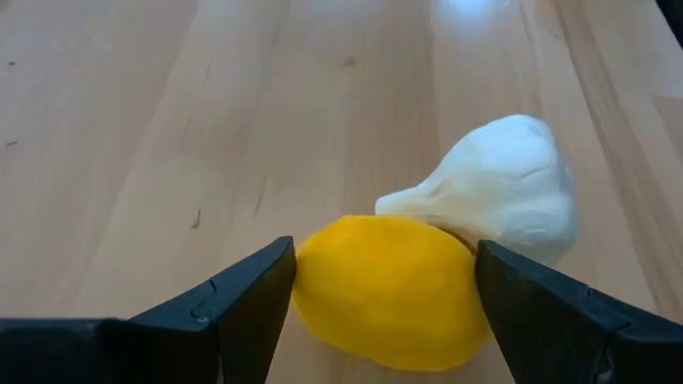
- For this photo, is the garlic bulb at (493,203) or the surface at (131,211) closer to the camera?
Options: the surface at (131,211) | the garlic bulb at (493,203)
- the garlic bulb at (493,203)
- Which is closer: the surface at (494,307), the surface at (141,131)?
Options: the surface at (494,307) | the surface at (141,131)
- the surface at (494,307)
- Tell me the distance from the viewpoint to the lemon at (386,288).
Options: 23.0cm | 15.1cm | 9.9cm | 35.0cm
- 9.9cm
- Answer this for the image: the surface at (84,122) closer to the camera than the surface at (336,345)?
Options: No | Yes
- No
